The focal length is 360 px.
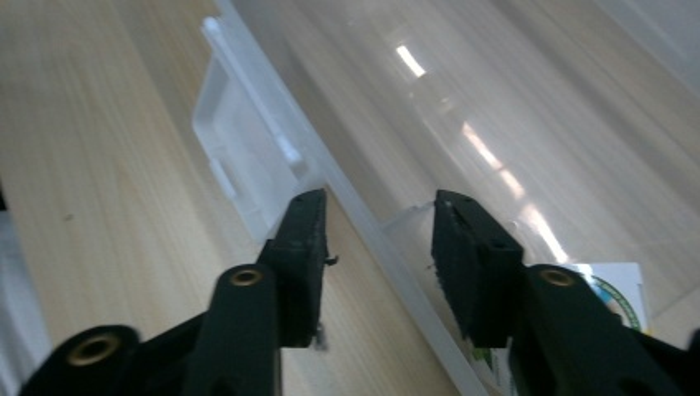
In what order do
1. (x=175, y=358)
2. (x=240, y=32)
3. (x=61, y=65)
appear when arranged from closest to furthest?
(x=175, y=358), (x=240, y=32), (x=61, y=65)

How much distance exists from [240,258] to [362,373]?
87 millimetres

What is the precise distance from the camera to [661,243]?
0.602ft

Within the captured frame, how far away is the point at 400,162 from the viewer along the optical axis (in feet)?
0.67

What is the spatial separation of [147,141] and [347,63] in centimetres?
13.2

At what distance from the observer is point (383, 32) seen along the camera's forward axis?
23.2 cm

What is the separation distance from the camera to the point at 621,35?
0.725ft

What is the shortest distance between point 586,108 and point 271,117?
7.65 inches

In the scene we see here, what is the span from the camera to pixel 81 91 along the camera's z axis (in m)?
0.23

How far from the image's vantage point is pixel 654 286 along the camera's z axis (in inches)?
6.99

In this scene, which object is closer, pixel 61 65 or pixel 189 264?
pixel 189 264

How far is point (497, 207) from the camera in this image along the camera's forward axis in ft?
0.64

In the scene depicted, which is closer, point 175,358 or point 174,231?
point 175,358

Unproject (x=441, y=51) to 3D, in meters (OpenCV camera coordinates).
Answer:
(0.058, -0.092, 0.225)

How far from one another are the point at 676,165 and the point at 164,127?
11.61 inches

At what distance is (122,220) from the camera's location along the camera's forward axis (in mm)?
204

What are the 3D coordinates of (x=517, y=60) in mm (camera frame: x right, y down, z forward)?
(104, -85, 220)
